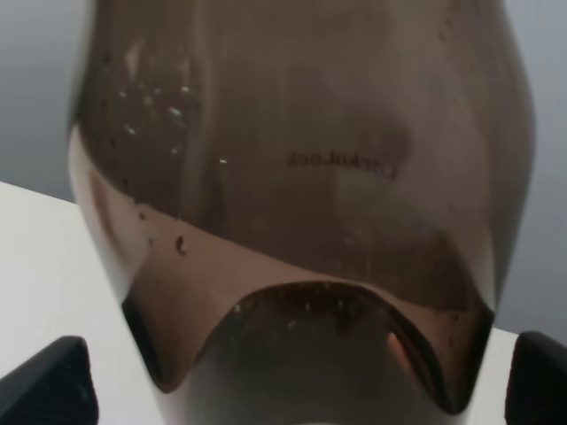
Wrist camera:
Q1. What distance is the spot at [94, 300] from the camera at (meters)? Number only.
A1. 0.289

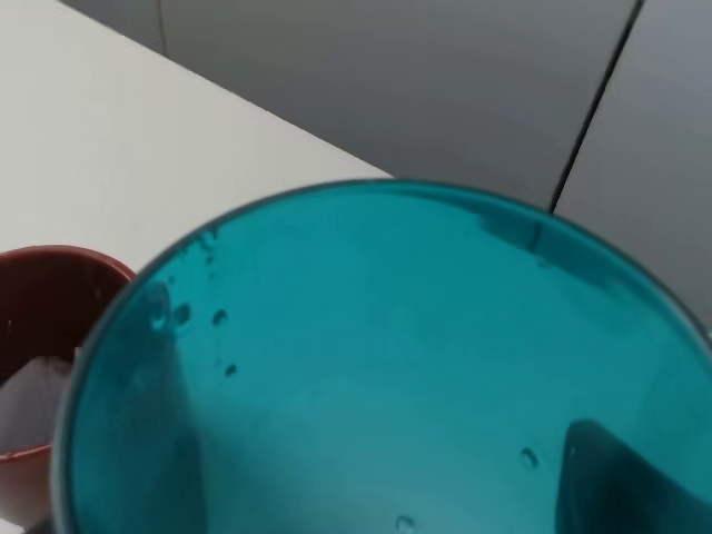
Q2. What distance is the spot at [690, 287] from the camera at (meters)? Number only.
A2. 0.516

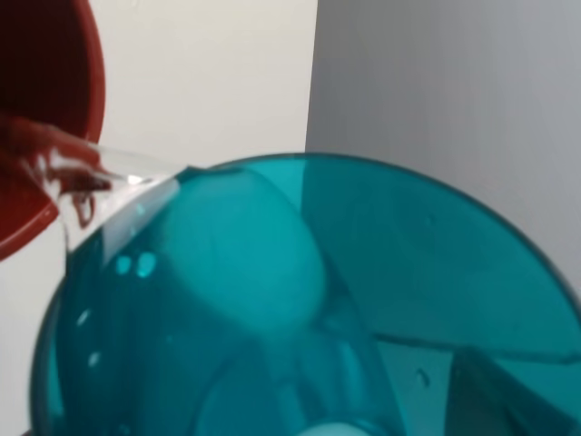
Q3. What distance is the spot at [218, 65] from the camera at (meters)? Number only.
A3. 0.262

